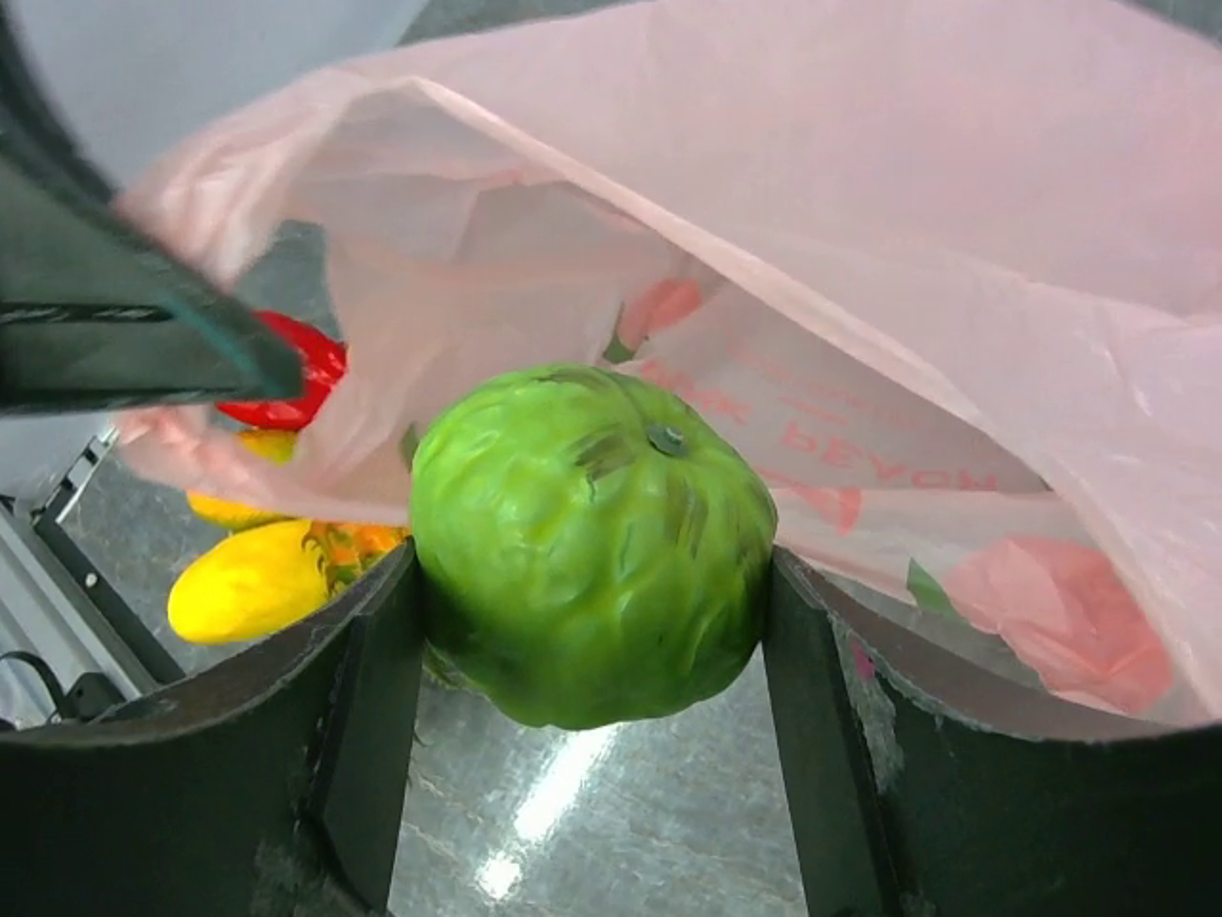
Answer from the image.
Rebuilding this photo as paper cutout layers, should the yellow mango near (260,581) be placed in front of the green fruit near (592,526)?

no

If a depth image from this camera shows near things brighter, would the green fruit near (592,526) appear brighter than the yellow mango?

yes

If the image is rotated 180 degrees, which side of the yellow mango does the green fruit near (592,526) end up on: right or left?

left

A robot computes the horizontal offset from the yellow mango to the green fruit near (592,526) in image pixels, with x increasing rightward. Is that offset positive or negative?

positive

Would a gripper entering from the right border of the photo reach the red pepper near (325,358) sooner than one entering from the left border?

no

